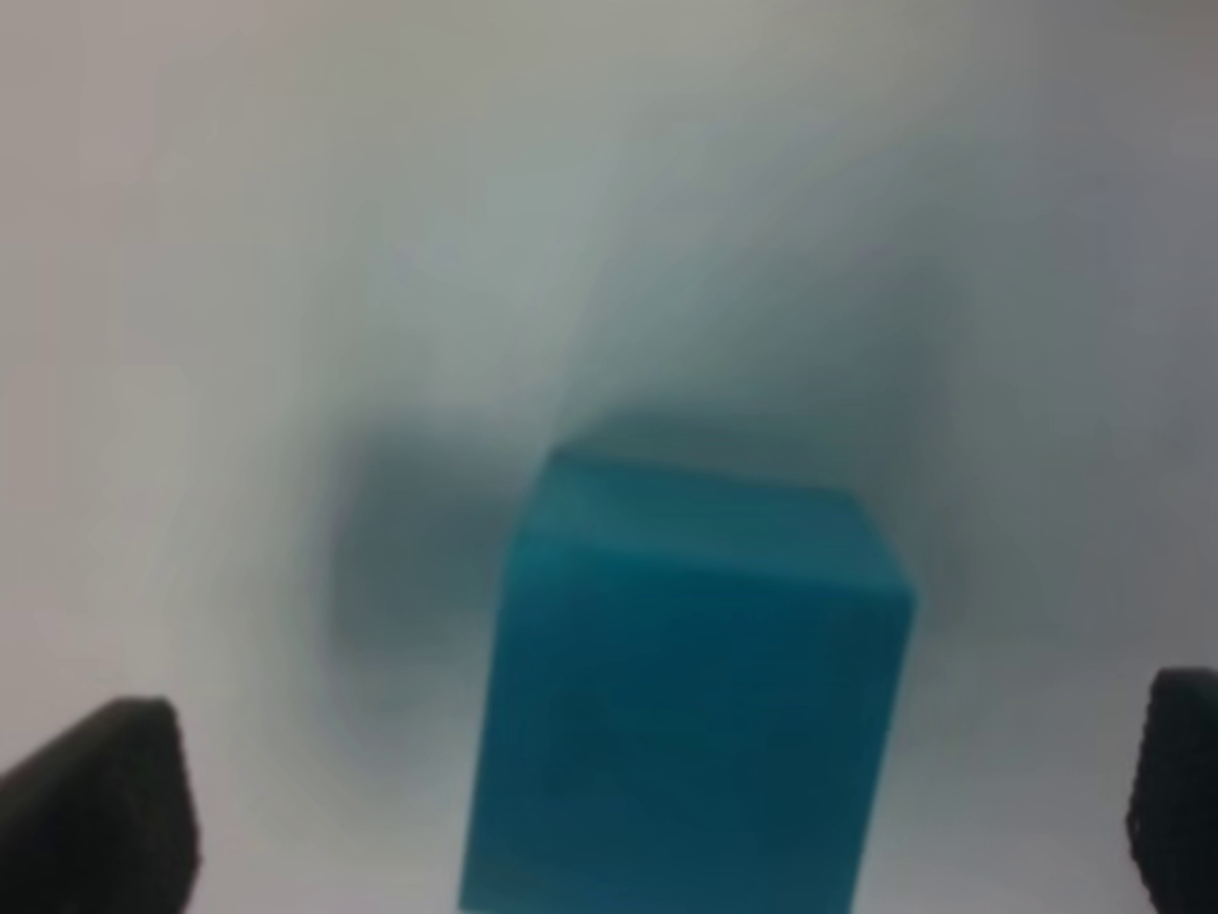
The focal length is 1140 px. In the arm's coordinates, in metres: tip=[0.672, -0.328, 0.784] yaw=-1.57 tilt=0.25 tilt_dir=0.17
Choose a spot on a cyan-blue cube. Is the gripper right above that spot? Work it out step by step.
Cyan-blue cube: pixel (686, 688)
Spot straight below the gripper: (649, 758)
Offset right in the picture ~ 0.004 m
Offset up in the picture ~ 0.009 m
Picture right, in the arm's axes = (cos(yaw), sin(yaw)) = (cos(-1.57), sin(-1.57)) = (0.001, -1.000)
Picture up, in the arm's axes = (-sin(yaw), cos(yaw)) = (1.000, 0.001)
Move = offset right * picture right + offset up * picture up = 0.004 * (0.001, -1.000) + 0.009 * (1.000, 0.001) = (0.009, -0.004) m
Target = tip + move = (0.672, -0.328) + (0.009, -0.004) = (0.681, -0.332) m
Distance to move = sqrt(0.009**2 + (-0.004)**2) = 0.010 m
Lined up (within 0.02 m)? 0.010 < 0.02, so yes
